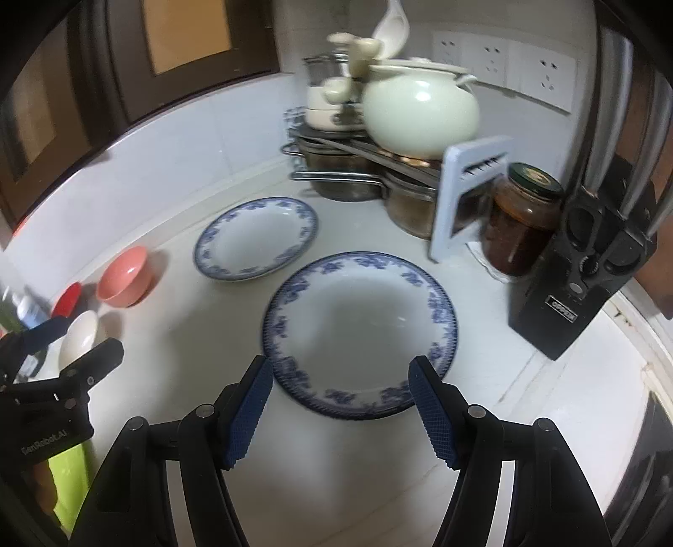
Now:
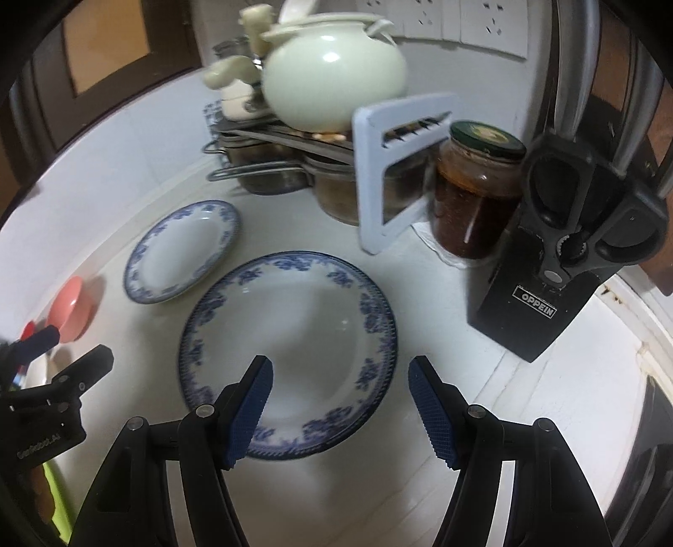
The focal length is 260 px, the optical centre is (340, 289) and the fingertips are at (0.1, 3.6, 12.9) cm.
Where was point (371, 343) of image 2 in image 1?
[436, 331]
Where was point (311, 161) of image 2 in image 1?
[391, 178]
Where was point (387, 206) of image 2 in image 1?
[454, 226]
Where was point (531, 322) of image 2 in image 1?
[557, 326]
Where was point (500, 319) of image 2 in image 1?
[534, 322]
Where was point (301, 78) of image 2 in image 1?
[399, 109]
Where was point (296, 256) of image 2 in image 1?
[374, 256]
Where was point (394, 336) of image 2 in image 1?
[455, 327]
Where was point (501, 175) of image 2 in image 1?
[543, 210]
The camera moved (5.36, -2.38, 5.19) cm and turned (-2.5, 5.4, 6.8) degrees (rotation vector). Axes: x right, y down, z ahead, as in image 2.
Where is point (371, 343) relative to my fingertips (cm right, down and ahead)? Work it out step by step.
In image 1: (436, 331)
Lens distortion: too large to triangulate
Depth ~ 21.3 cm
Right of the camera = (x - centre x) * depth / focal length = (371 - 340) * 21.3 / 260 = 2.5 cm
Down from the camera = (y - centre y) * depth / focal length = (343 - 289) * 21.3 / 260 = 4.4 cm
From the fingertips = (right, down, depth) - fingertips = (2.5, 4.4, 21.3) - (0.1, 3.6, 12.9) = (2.4, 0.8, 8.4) cm
Between the fingers? no
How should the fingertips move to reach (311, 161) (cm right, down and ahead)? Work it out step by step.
In image 1: (391, 178)
Lens distortion: too large to triangulate
Depth ~ 26.2 cm
Right of the camera ~ -3.3 cm
Down from the camera ~ -14.1 cm
From the fingertips = (right, down, depth) - fingertips = (-3.3, -14.1, 26.2) - (0.1, 3.6, 12.9) = (-3.4, -17.7, 13.3) cm
Between the fingers? no
